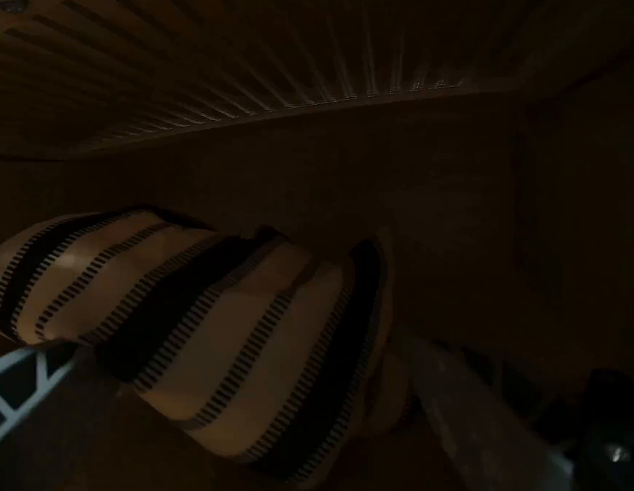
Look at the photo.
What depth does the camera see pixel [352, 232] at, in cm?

32.6 cm

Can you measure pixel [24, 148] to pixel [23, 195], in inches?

1.7 in

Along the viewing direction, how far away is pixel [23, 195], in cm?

24.5 cm

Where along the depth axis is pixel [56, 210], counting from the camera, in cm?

27.8 cm

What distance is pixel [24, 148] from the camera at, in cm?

22.6 cm

